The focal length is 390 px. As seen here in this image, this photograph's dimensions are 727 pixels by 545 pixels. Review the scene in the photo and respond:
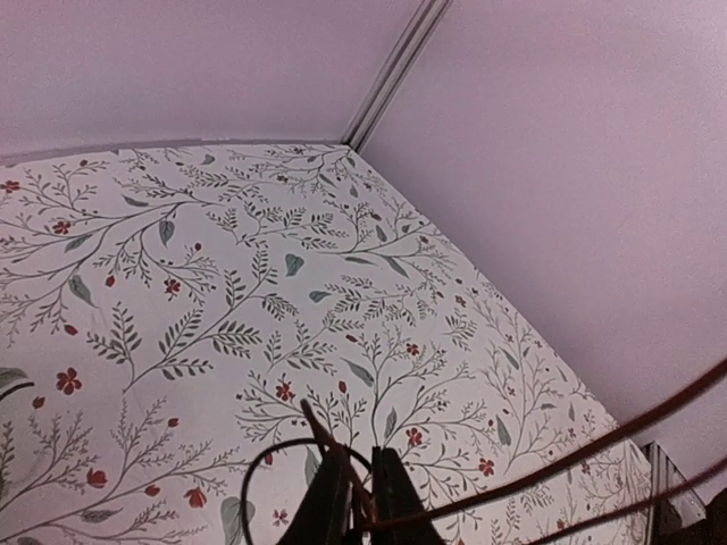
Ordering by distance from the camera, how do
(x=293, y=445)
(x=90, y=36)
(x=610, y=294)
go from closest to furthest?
(x=293, y=445) < (x=90, y=36) < (x=610, y=294)

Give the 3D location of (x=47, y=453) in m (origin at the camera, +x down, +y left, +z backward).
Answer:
(0.099, 0.166, -0.142)

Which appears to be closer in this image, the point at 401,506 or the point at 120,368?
the point at 401,506

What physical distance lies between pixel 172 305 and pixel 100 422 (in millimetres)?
102

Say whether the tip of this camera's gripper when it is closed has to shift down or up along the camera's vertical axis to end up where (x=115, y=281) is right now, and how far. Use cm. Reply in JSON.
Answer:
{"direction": "up", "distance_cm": 4.2}

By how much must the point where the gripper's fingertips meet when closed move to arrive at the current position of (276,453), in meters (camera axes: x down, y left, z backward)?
(0.064, 0.052, -0.124)

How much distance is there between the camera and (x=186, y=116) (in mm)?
413

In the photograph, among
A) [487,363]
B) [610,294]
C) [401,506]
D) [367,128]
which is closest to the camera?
[401,506]

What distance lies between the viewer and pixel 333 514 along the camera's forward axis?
65mm

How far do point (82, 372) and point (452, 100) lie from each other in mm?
580

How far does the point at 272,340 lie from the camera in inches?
11.00

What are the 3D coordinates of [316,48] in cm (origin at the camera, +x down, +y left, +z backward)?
(-29.7, 5.9, -46.5)

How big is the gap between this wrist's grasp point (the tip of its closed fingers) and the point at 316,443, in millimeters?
156

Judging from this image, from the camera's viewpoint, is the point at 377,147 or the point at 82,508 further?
the point at 377,147

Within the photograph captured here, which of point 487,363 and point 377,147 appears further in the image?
point 377,147

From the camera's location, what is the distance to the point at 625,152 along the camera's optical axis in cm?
42.1

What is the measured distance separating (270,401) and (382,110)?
1.760 feet

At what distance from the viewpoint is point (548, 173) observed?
49.5 centimetres

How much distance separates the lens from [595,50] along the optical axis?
406 millimetres

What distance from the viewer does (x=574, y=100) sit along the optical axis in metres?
0.45

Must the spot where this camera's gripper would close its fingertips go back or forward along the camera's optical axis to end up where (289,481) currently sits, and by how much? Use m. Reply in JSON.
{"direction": "forward", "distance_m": 0.114}

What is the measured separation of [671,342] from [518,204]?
0.31 metres

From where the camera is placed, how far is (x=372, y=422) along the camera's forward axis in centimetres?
26.9

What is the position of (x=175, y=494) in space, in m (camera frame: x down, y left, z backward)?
(0.123, 0.100, -0.169)

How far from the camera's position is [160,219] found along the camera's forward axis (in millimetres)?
303

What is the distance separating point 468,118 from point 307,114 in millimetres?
247

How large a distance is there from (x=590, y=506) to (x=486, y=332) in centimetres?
23.5
